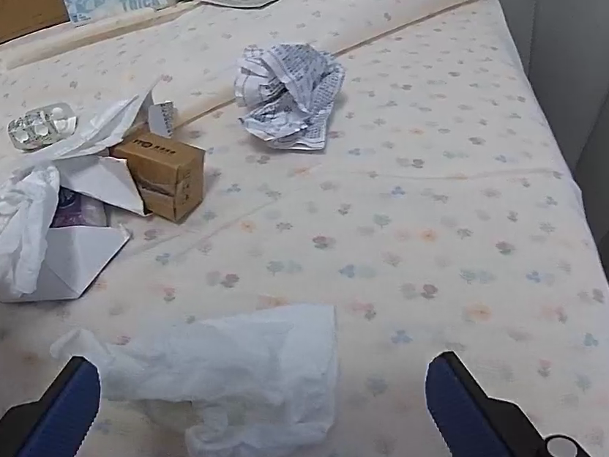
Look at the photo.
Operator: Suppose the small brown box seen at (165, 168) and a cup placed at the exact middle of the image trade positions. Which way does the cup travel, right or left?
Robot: left
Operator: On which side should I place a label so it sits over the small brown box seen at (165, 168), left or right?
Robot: left
